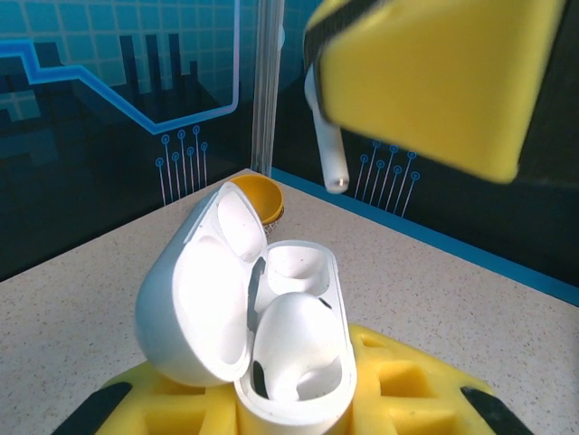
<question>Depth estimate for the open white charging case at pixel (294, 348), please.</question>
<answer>Maybe 0.056 meters.</answer>
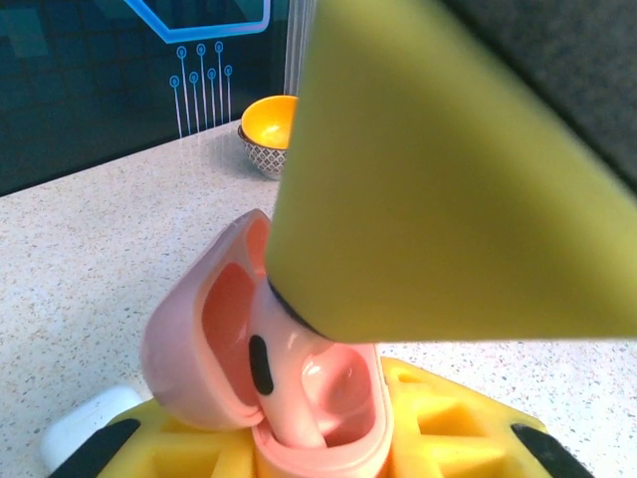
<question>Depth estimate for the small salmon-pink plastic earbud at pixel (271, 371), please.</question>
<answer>Maybe 0.054 meters.</answer>
